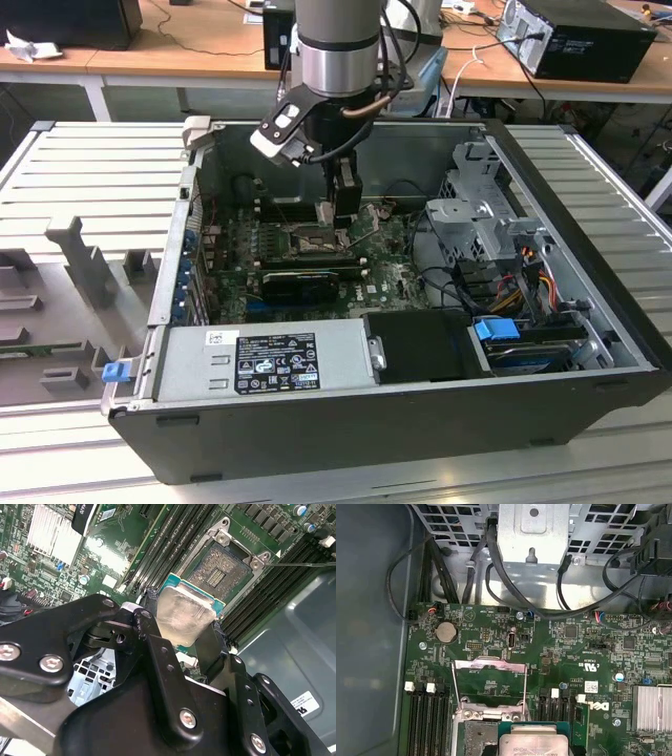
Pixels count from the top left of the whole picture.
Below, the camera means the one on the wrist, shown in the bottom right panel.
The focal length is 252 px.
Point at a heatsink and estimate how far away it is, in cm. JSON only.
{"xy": [658, 708], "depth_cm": 23.3}
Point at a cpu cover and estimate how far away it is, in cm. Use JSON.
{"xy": [490, 662], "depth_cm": 24.1}
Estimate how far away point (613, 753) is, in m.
0.241
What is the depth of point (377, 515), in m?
0.193
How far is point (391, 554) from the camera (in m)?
0.215
